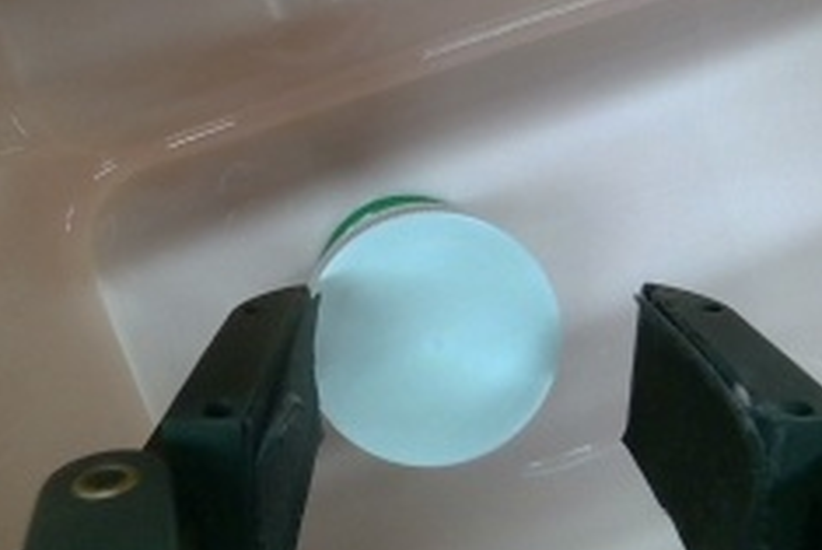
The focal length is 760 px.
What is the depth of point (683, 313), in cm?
9.3
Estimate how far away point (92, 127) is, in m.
0.156
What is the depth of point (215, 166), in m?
0.160
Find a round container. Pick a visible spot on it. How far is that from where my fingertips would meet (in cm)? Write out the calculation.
Where the fingertips would meet: pixel (467, 348), depth ≈ 11.4 cm
Round container: pixel (442, 320), depth ≈ 9.4 cm
Ahead = object depth − fingertip depth = 9.4 − 11.4 = -2.0 cm
Right of the fingertips ≈ -0.5 cm
Down from the fingertips ≈ -0.5 cm
Total distance = √(ahead² + right² + down²) = √((-2.0)² + (-0.5)² + (-0.5)²) = 2.1 cm
